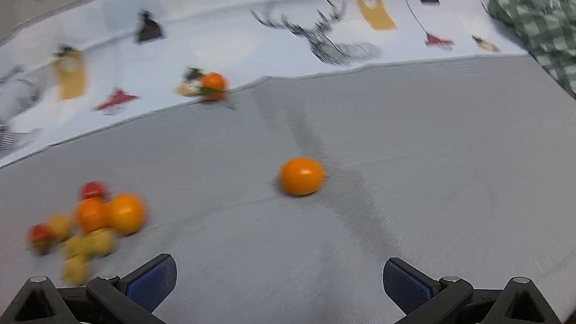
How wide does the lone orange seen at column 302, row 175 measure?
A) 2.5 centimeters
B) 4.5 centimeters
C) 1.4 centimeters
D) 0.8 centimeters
B) 4.5 centimeters

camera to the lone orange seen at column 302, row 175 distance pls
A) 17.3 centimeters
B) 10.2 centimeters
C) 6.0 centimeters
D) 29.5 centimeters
D) 29.5 centimeters

